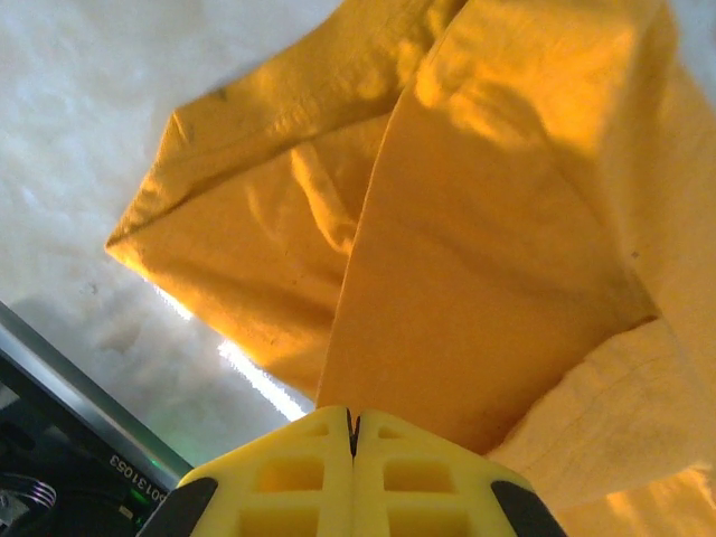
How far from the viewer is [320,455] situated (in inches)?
2.81

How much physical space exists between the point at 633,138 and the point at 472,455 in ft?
0.58

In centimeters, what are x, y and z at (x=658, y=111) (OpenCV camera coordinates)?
(13.1, -6.9, 18.5)

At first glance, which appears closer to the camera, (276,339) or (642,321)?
(276,339)

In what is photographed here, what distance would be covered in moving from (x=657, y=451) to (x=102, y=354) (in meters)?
0.26

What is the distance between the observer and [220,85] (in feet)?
0.57

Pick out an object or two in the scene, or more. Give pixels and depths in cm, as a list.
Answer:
- counter [66,113]: 17.0 cm
- orange shirt [481,257]: 18.7 cm

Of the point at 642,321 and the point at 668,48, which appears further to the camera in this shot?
the point at 642,321

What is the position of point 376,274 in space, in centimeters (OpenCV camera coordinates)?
(1.0, 0.1, 17.6)

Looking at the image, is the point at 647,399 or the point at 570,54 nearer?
the point at 570,54

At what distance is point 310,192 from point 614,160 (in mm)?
128

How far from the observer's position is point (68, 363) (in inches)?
7.42

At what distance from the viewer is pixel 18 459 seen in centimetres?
18.8

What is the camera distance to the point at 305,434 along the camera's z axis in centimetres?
7.9

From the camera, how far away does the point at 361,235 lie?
0.17 metres

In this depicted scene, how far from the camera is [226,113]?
17.2 cm

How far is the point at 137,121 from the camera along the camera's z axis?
0.567ft

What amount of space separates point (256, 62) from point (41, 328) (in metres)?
0.14
